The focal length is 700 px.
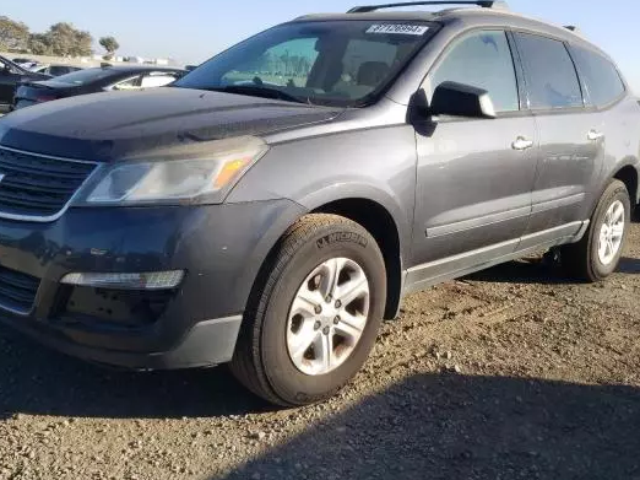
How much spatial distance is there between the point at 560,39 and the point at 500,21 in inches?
33.8

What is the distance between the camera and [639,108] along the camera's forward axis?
577 centimetres

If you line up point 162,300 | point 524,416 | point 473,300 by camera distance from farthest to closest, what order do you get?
point 473,300 > point 524,416 > point 162,300

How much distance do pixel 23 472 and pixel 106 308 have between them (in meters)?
0.66

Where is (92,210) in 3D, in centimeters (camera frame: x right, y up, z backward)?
(-86, 11, -261)

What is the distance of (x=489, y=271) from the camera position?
5.69 metres

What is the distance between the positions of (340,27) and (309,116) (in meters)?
1.26

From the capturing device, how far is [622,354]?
4048 mm

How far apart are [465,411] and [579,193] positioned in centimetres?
230

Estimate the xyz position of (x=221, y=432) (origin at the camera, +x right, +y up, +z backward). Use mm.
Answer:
(-417, -812, -2933)

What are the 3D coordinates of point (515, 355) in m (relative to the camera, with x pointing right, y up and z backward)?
(1.09, -0.64, -3.93)

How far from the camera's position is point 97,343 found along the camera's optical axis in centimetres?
266

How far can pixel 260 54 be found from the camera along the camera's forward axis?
4.30 m

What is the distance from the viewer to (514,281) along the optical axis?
5.41 metres

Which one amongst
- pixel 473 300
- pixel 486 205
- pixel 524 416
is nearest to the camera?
pixel 524 416

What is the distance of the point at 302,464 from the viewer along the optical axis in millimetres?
2733

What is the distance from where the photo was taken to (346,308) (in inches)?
129

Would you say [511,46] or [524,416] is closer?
[524,416]

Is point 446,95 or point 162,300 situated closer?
point 162,300

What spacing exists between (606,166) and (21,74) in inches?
444

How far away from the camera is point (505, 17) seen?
4.37 meters

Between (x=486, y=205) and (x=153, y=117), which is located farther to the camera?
(x=486, y=205)

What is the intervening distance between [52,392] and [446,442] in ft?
5.82
